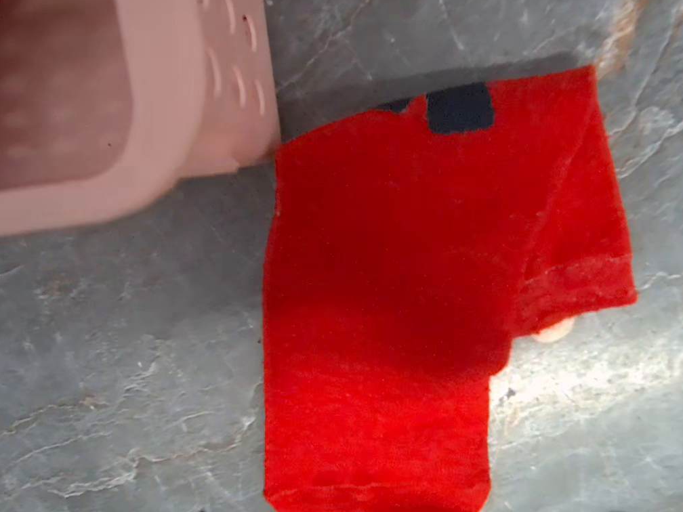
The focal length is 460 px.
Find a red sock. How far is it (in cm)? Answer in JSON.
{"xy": [450, 229], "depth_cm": 13.2}
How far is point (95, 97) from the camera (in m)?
0.140
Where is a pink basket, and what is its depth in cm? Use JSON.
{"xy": [138, 91], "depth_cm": 6.2}
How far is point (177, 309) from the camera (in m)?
0.159
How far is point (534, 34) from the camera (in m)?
0.135
